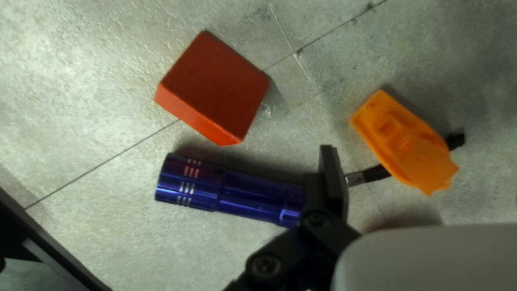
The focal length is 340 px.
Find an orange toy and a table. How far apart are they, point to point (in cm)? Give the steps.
Orange toy: at (404, 143), depth ≈ 15.6 cm
Table: at (77, 91), depth ≈ 16.3 cm
Gap across the image ≈ 15.6 cm
Depth gap = 16.3 - 15.6 = 0.7 cm
Straight-line distance = sqrt(gap across the image^2 + depth gap^2) = sqrt(15.6^2 + 0.7^2) = 15.6 cm
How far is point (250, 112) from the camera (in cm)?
15.1
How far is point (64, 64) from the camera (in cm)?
15.7
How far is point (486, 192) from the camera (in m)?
0.213
